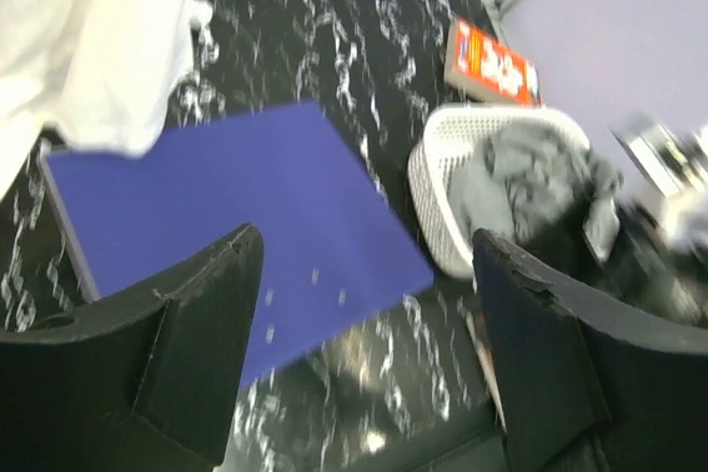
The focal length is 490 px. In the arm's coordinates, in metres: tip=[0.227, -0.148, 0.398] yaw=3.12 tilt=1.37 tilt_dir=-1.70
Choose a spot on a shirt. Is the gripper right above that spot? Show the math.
Shirt: at (75, 10)
Spot straight below the gripper: (163, 363)
Gap right in the picture ≈ -0.128 m
Gap up in the picture ≈ 0.196 m
Picture right, in the arm's axes = (cos(yaw), sin(yaw)) = (cos(3.12), sin(3.12)) = (-1.000, 0.022)
Picture up, in the arm's axes = (-sin(yaw), cos(yaw)) = (-0.022, -1.000)
Move = gap right × picture right + gap up × picture up = -0.128 × (-1.000, 0.022) + 0.196 × (-0.022, -1.000) = (0.124, -0.199) m
New position = tip + move = (0.227, -0.148) + (0.124, -0.199) = (0.351, -0.347) m
Distance to move = √(0.124² + (-0.199)²) = 0.234 m
Lined up (within 0.02 m)? 0.234 ≥ 0.02, so no
